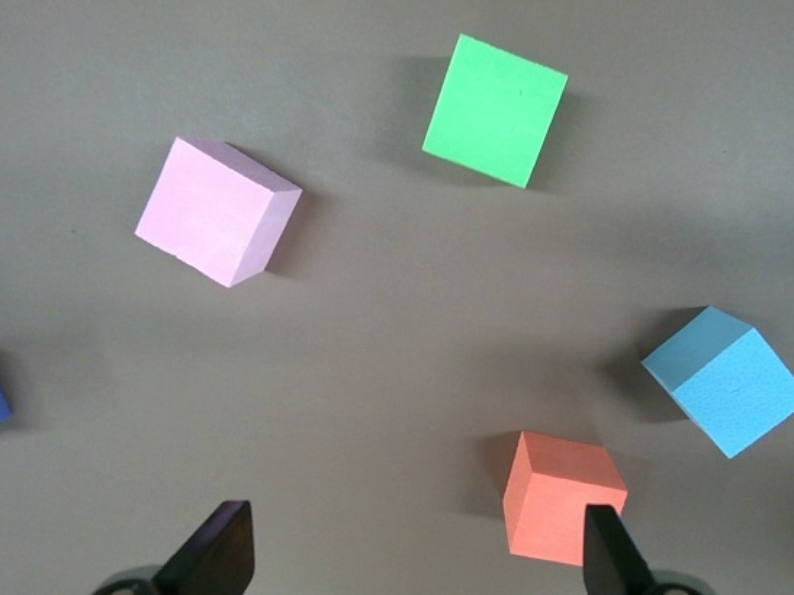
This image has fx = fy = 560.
Input: Imagine looking back at the camera from the far side of the scene. Would the green block located at (498, 99) be on your left or right compared to the purple block located at (218, 211)?
Output: Left.
Input: In a 1x2 grid whose cells are indexed by increasing x, which cell contains the blue block located at (717, 367), column 1 or column 0?
Output: Column 1.
Input: Suppose the wrist-camera picture is spun 180 degrees. Of the green block located at (498, 99) or the purple block located at (218, 211), which ends up closer to the image's bottom?
Output: The green block.
Input: In a swap of the green block located at (498, 99) and the purple block located at (218, 211), is the purple block located at (218, 211)'s trip across the image toward the left or right?
Output: Right.
Input: To centre the orange block located at (559, 476), which direction would be productive to pan, left or right?
Output: Right.
Input: A curtain drawn across the picture starting from the left side would cover which first, the blue block located at (717, 367) or the orange block located at (559, 476)?
Output: The orange block.
